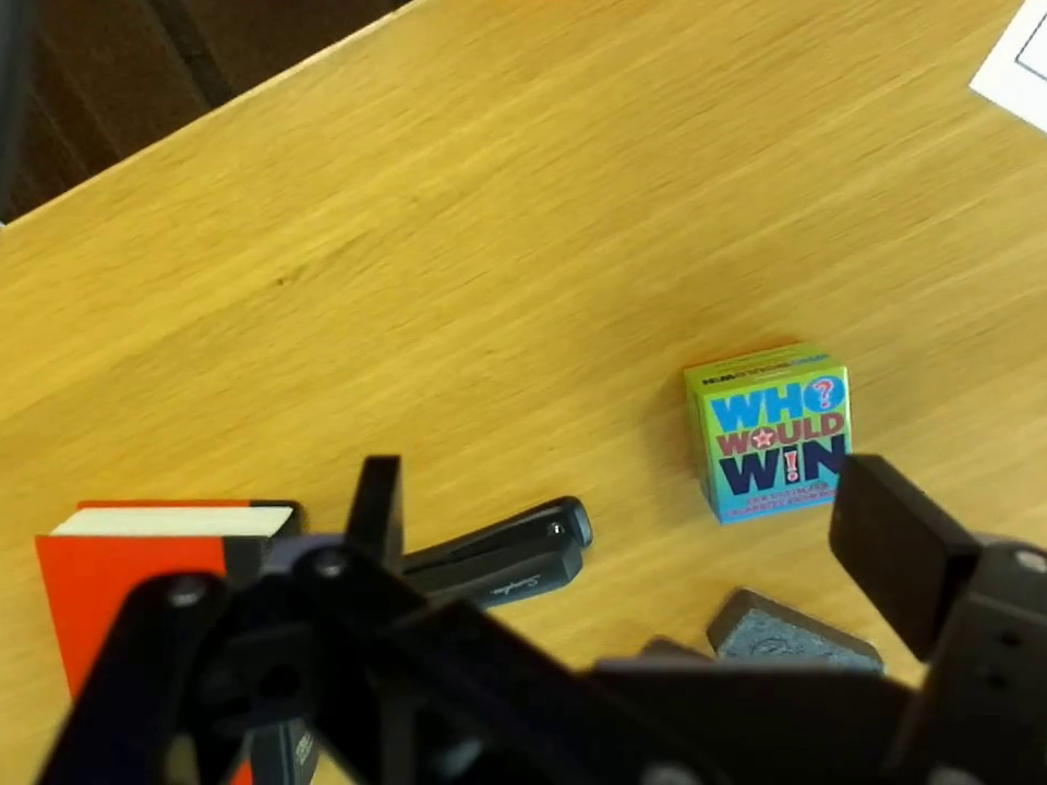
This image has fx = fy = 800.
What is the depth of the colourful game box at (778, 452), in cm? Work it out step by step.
Actual size ≈ 10.1 cm
Endpoints: (757, 354), (791, 508)
Size in the image = sqrt((791 - 757)^2 + (508 - 354)^2) = 158 px
Depth = focal length * actual size / size in the image = 800 * 10.1 / 158 = 51.1 cm
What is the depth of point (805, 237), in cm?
50.0
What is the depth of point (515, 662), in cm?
8.8
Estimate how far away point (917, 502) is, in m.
0.134
